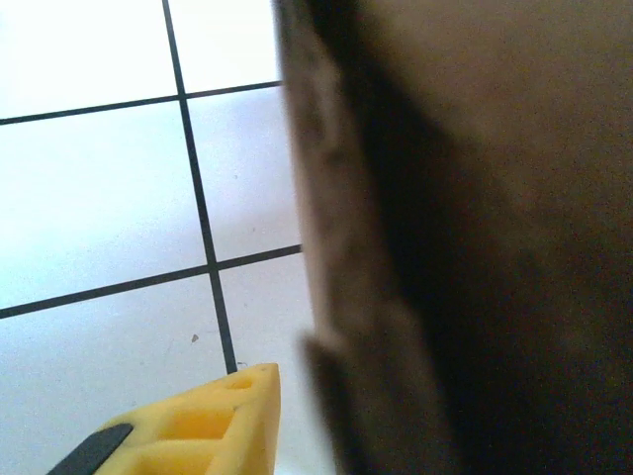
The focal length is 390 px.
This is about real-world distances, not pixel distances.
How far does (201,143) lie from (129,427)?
0.156 metres

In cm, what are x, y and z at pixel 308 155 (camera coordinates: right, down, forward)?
(-0.3, -4.1, 19.1)

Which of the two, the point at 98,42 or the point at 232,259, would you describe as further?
the point at 98,42

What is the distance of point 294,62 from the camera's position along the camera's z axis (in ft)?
0.727

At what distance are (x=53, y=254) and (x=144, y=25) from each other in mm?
148

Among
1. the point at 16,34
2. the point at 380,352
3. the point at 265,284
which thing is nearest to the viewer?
the point at 380,352

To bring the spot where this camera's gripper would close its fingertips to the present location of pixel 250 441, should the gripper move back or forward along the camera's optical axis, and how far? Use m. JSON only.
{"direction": "back", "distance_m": 0.033}

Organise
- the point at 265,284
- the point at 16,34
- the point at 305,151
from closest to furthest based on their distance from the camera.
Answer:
the point at 265,284 → the point at 305,151 → the point at 16,34

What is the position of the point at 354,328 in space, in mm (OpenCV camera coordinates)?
(15, 34, 151)

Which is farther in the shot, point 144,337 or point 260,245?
point 260,245

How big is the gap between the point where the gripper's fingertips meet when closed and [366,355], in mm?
56

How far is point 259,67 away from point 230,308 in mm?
139

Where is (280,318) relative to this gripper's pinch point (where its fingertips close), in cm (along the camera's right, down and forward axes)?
(-1.5, -0.2, 6.7)

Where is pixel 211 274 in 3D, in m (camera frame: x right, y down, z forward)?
(-0.044, 0.015, 0.166)

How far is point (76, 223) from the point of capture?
17.1 centimetres

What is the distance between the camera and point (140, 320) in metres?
0.156

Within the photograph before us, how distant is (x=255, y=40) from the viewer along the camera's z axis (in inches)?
9.07

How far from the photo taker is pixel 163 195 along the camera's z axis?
0.181m

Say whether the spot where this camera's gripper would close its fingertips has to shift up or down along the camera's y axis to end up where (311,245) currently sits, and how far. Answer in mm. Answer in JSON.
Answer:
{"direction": "up", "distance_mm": 31}

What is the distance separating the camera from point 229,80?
0.215m

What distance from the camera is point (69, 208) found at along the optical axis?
0.571 ft

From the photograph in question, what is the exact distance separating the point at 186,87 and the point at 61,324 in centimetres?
13.3

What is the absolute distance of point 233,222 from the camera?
0.178m

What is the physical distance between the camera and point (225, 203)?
18.2 cm

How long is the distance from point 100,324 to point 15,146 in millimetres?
102
